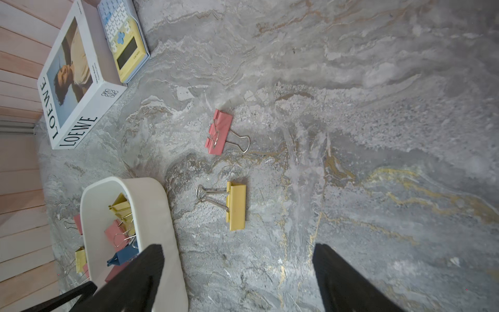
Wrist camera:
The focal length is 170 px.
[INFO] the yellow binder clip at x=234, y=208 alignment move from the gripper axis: Left 0.3 inches, then down 2.4 inches
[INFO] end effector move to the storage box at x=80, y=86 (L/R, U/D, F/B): Left 12.1 inches, then up 1.8 inches, then forward 11.4 inches
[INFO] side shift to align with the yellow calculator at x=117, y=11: Left 8.6 inches
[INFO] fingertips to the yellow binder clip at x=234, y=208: 4.5 inches
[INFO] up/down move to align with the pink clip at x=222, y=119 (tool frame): Up 1.1 inches
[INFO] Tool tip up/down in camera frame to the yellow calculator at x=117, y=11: Up
